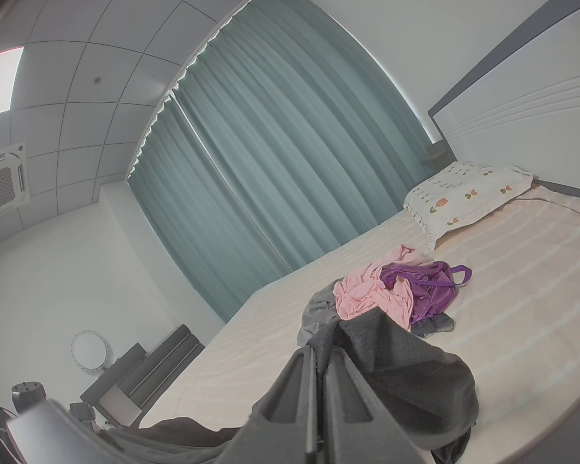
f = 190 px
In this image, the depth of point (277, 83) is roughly 1.46 m.
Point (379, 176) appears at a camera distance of 1.42 m.
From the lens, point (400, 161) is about 1.33 m away.
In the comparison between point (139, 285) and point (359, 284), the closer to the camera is point (359, 284).
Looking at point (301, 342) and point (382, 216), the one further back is point (382, 216).
